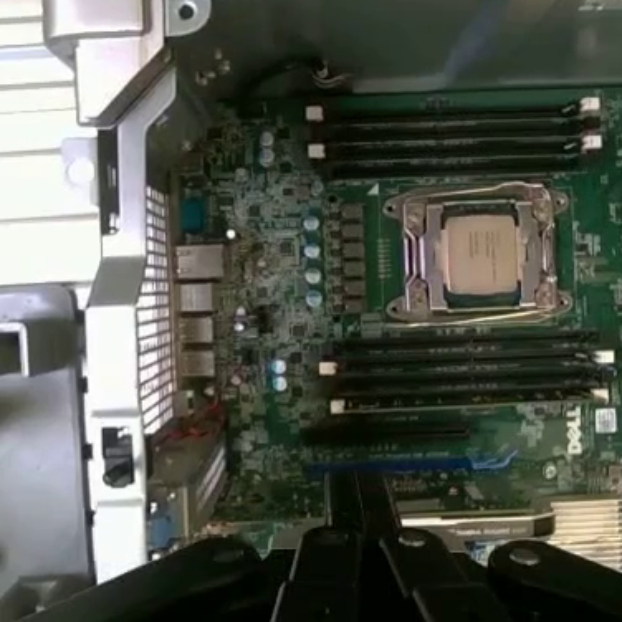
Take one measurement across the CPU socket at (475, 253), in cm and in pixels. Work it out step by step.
Physical span ≈ 8.2 cm
Edge pixels: (404, 256), (554, 251)
Span in pixels = √((554 - 404)² + (256 - 251)²) = 150 px
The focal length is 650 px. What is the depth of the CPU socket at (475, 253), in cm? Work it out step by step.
Distance = focal length · physical span / span in pixels = 650 · 8.2 / 150 = 35.5 cm
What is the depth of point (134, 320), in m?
0.210
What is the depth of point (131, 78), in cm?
21.4
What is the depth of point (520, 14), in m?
0.258
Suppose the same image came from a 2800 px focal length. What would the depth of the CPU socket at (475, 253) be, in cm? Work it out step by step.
Distance = focal length · physical span / span in pixels = 2800 · 8.2 / 150 = 153.1 cm
